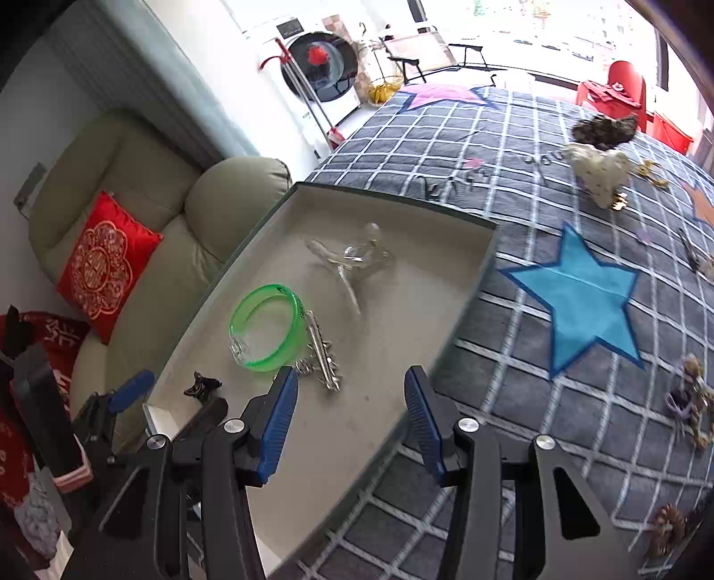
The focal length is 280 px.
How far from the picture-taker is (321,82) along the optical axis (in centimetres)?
128.1

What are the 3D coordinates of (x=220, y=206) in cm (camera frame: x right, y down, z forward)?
(-27.4, -21.0, 51.3)

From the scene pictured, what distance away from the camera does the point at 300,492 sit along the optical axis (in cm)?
15.6

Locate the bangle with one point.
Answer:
[268,327]

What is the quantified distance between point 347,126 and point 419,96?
142.5cm

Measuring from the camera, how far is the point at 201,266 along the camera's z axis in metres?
0.488

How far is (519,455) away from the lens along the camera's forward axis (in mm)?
64

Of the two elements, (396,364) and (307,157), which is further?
(307,157)

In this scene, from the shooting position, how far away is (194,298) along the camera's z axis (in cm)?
48.5

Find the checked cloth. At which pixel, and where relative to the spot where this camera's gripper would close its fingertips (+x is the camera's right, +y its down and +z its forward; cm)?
(512, 312), offset (11.1, -3.1, 3.5)

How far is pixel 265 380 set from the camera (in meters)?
0.206

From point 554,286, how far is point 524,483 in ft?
0.505

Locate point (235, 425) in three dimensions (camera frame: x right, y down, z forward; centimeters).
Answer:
(-3.6, 3.8, 7.6)

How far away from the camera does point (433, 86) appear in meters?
0.372

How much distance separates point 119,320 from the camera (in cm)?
59.7

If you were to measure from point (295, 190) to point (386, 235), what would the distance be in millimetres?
116

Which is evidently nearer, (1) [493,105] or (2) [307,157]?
(1) [493,105]

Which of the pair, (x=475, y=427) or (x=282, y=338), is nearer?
(x=475, y=427)

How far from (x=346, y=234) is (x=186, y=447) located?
214mm
